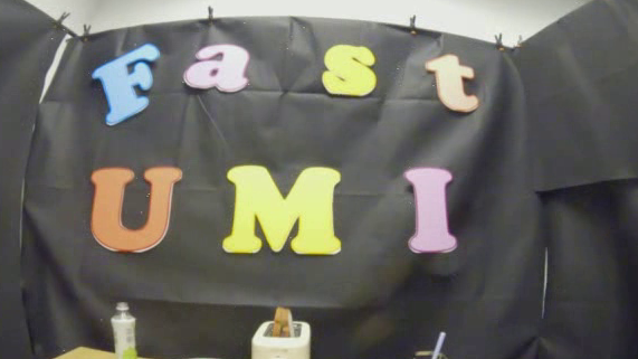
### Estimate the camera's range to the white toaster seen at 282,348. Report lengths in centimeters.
57.0 cm.

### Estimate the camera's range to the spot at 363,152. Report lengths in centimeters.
105.9 cm.

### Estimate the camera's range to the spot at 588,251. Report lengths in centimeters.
85.3 cm.

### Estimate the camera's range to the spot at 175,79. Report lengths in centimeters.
108.3 cm.

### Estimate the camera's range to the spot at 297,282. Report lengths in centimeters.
91.3 cm.

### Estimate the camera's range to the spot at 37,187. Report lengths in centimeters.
89.5 cm.

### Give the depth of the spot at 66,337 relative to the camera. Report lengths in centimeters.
78.8 cm.

